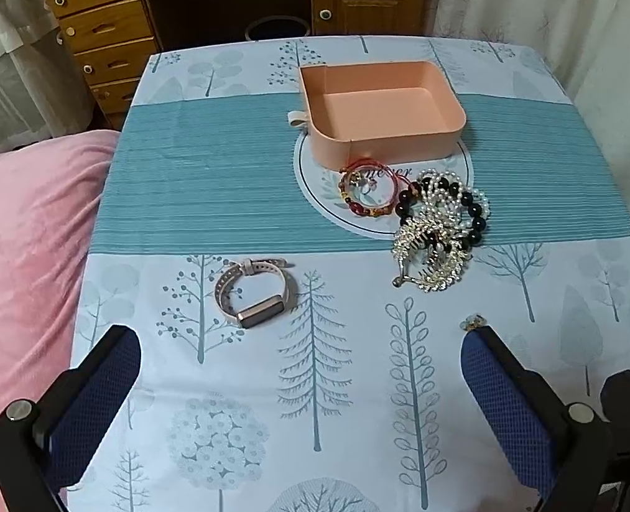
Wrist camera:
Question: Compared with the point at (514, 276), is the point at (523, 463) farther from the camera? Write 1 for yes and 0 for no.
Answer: 0

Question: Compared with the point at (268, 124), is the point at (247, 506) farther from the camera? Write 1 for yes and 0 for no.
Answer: 0

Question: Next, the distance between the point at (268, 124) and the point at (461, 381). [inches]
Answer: roughly 13.8 inches

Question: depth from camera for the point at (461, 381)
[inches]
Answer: About 12.2 inches from the camera.

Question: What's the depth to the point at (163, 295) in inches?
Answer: Approximately 13.7 inches.

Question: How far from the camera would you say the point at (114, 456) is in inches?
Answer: It's about 11.0 inches away.

